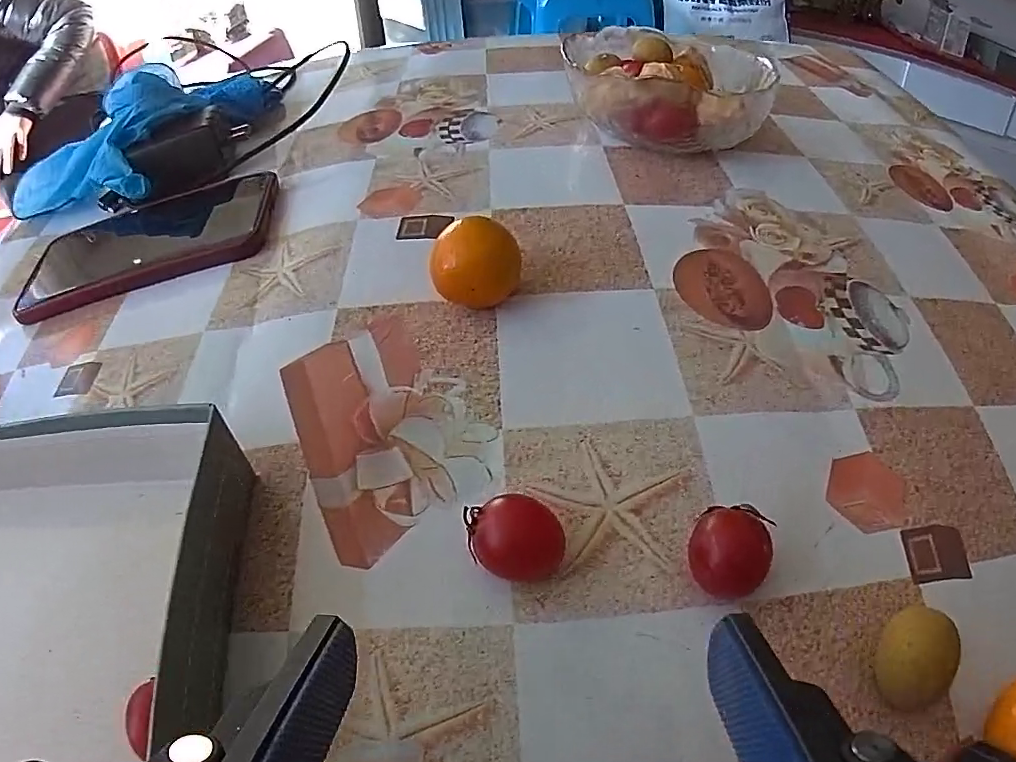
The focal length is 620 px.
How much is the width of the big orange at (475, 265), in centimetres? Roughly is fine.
Around 3 centimetres.
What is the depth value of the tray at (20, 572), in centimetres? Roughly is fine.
Around 16 centimetres.
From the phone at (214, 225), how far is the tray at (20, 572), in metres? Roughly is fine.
Around 0.19 metres.
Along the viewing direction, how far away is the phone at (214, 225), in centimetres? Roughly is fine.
Around 26 centimetres.
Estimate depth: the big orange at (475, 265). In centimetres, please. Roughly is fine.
Around 21 centimetres.
